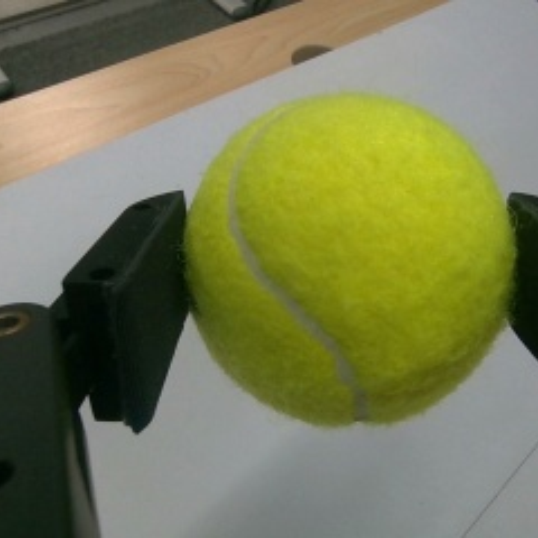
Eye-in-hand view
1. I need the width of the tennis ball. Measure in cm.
approx. 6.6 centimetres
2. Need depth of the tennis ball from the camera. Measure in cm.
approx. 8.3 centimetres
